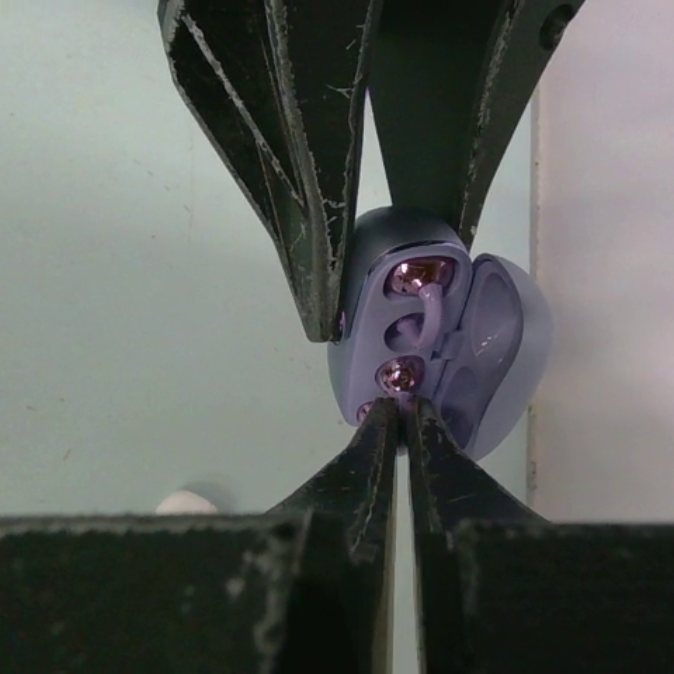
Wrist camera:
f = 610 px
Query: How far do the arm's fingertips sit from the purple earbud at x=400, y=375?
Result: 1.2 centimetres away.
